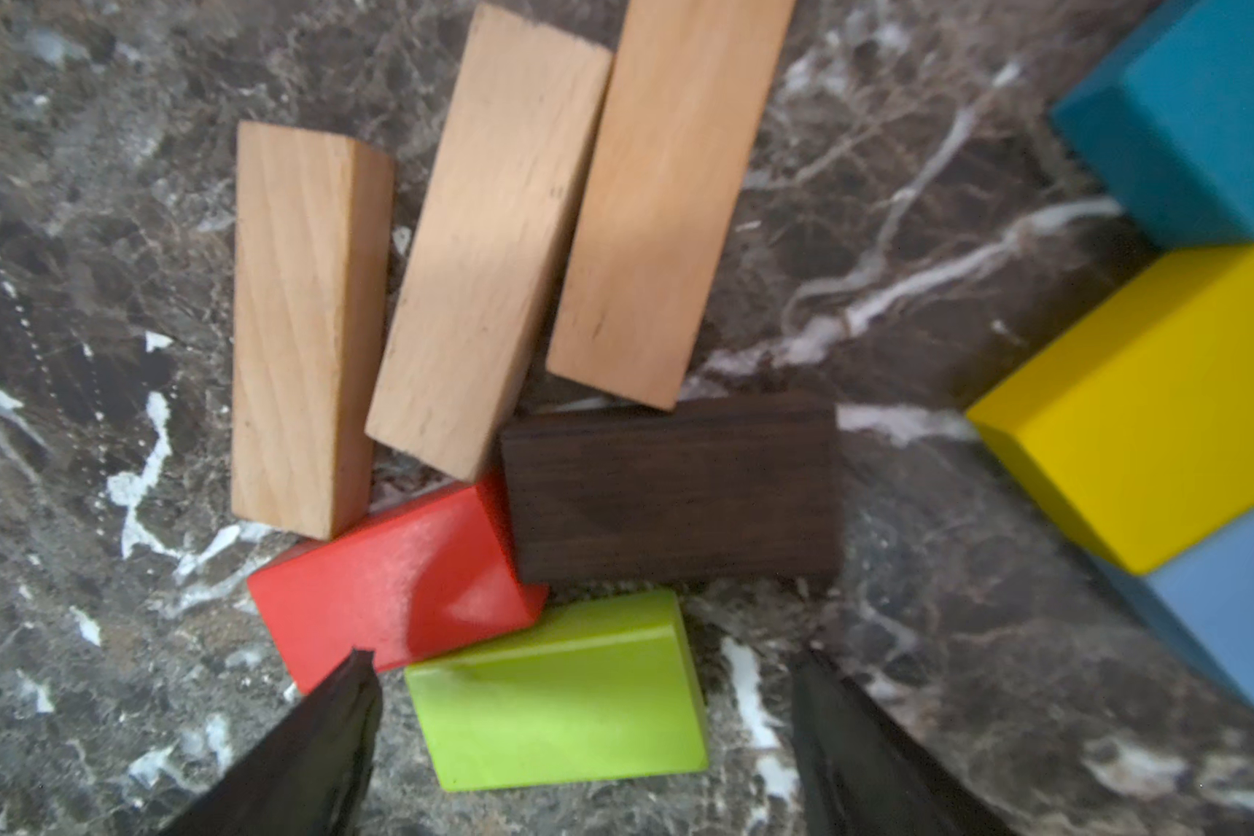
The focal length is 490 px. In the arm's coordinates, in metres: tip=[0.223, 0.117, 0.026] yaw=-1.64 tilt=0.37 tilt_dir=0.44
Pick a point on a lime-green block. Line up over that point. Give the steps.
Lime-green block: pixel (560, 697)
Going straight down, the gripper lands at: (587, 670)
Gap right in the image: about -0.006 m
Gap up in the image: about -0.006 m
Image right, in the arm's axes = (cos(yaw), sin(yaw)) = (cos(-1.64), sin(-1.64)) = (-0.069, -0.998)
Image up, in the arm's axes = (-sin(yaw), cos(yaw)) = (0.998, -0.069)
Move = gap right * image right + gap up * image up = -0.006 * (-0.069, -0.998) + (-0.006) * (0.998, -0.069) = (-0.006, 0.006) m
Goal = tip + move = (0.223, 0.117) + (-0.006, 0.006) = (0.217, 0.123) m
Length of the move = sqrt((-0.006)^2 + 0.006^2) = 0.008 m
Lined up before the move (within 0.02 m)? 0.008 < 0.02, so yes
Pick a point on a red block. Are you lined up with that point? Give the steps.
Red block: pixel (394, 581)
Going straight down, the gripper lands at: (587, 670)
Gap right in the image: about -0.040 m
Gap up in the image: about 0.014 m
Image right, in the arm's axes = (cos(yaw), sin(yaw)) = (cos(-1.64), sin(-1.64)) = (-0.069, -0.998)
Image up, in the arm's axes = (-sin(yaw), cos(yaw)) = (0.998, -0.069)
Move = gap right * image right + gap up * image up = -0.040 * (-0.069, -0.998) + 0.014 * (0.998, -0.069) = (0.017, 0.039) m
Goal = tip + move = (0.223, 0.117) + (0.017, 0.039) = (0.240, 0.156) m
Length of the move = sqrt(0.017^2 + 0.039^2) = 0.043 m
Lined up (within 0.02 m)? 0.043 >= 0.02, so no
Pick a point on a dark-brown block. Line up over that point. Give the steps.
Dark-brown block: pixel (676, 487)
Going straight down, the gripper lands at: (587, 670)
Gap right in the image: about 0.017 m
Gap up in the image: about 0.036 m
Image right, in the arm's axes = (cos(yaw), sin(yaw)) = (cos(-1.64), sin(-1.64)) = (-0.069, -0.998)
Image up, in the arm's axes = (-sin(yaw), cos(yaw)) = (0.998, -0.069)
Move = gap right * image right + gap up * image up = 0.017 * (-0.069, -0.998) + 0.036 * (0.998, -0.069) = (0.035, -0.019) m
Goal = tip + move = (0.223, 0.117) + (0.035, -0.019) = (0.258, 0.098) m
Length of the move = sqrt(0.035^2 + (-0.019)^2) = 0.040 m
Lined up before the move (within 0.02 m)? 0.040 >= 0.02, so no
